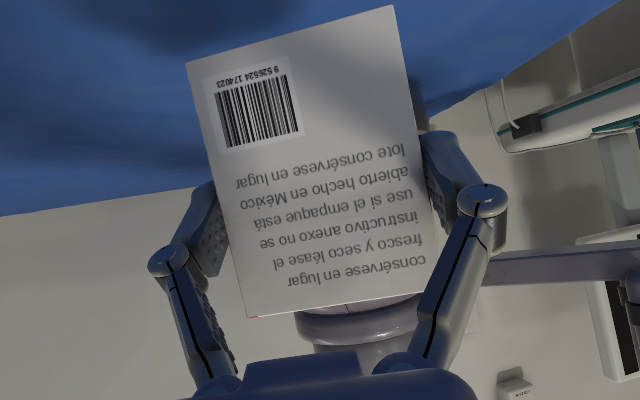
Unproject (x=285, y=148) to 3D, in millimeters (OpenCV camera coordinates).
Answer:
(-11, -17, 120)

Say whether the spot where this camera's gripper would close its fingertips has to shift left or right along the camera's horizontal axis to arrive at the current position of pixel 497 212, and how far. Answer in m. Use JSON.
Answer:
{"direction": "right", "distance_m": 0.042}

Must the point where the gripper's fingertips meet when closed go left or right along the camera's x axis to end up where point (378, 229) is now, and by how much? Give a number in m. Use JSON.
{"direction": "right", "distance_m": 0.018}

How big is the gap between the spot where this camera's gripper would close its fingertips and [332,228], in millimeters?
16

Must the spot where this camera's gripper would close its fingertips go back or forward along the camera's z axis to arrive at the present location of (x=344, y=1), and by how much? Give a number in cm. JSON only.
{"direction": "forward", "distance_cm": 6.6}

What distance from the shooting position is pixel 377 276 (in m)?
0.12

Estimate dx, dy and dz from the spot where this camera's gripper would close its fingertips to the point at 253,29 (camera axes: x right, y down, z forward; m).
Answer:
(-0.037, -0.091, 0.077)

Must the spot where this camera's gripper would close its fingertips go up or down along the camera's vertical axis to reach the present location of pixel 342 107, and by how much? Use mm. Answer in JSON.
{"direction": "up", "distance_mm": 25}

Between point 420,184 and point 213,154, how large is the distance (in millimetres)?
68

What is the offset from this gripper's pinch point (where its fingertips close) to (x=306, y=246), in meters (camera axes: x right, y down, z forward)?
(-0.005, 0.020, -0.006)

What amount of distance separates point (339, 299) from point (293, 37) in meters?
0.09

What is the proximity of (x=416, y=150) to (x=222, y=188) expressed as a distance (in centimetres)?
6.5

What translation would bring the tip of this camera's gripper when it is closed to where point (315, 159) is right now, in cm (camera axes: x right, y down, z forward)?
(-0.2, -0.9, -1.0)

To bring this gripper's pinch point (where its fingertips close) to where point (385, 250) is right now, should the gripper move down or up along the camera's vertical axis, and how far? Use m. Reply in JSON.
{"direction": "down", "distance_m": 0.020}

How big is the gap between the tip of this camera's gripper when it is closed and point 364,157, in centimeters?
2.1

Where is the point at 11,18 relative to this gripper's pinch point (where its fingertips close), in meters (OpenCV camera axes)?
(-0.133, -0.074, 0.029)

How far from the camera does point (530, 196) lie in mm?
1078

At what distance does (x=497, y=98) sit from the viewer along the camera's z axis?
42.66 inches

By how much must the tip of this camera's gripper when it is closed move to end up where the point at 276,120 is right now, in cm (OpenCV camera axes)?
(-1.5, -2.2, -1.0)

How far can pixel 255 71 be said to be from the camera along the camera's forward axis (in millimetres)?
119
